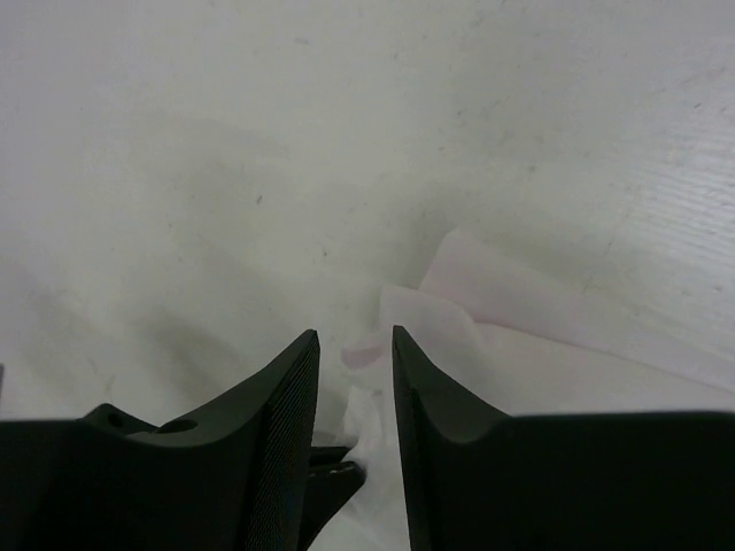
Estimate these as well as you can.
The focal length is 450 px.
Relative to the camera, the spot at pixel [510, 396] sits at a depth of 19.4 centimeters.
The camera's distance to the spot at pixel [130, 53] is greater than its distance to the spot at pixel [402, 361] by 19.0 centimeters.
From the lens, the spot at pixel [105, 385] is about 34.2 centimeters away.
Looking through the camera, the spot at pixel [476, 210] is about 19.6 centimeters away.
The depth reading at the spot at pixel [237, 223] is 26.4 centimeters.
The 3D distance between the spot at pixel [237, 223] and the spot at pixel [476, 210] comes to 14.1 centimeters.
